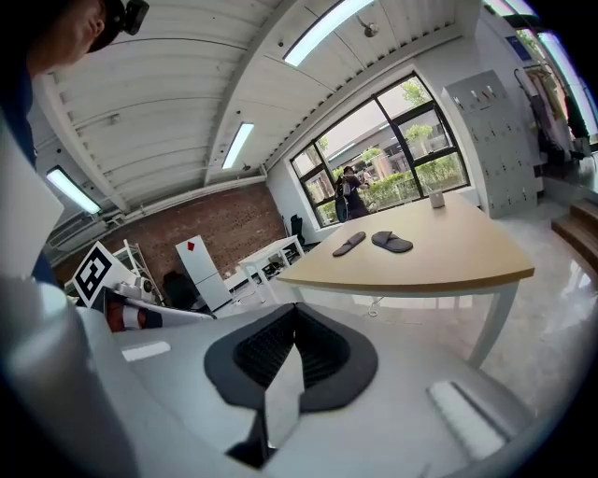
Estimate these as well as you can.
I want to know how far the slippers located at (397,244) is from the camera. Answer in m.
0.48 m

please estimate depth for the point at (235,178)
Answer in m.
3.57 m

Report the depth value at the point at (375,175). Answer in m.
2.51 m

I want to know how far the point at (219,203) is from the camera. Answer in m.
3.21 m

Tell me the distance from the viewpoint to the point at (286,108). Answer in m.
1.93 m

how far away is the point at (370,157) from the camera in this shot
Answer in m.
2.41 m

